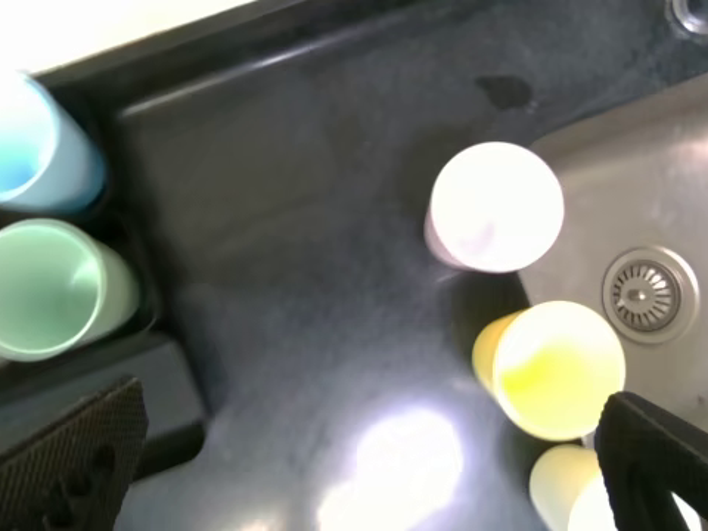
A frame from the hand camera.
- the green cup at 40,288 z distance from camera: 29.0 centimetres
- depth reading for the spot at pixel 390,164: 37.5 centimetres
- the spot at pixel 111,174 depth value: 33.3 centimetres
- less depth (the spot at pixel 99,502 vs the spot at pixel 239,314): the spot at pixel 99,502
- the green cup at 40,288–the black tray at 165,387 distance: 10.4 centimetres
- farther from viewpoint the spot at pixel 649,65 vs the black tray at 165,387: the spot at pixel 649,65
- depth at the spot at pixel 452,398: 35.6 centimetres
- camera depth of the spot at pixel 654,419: 7.6 centimetres
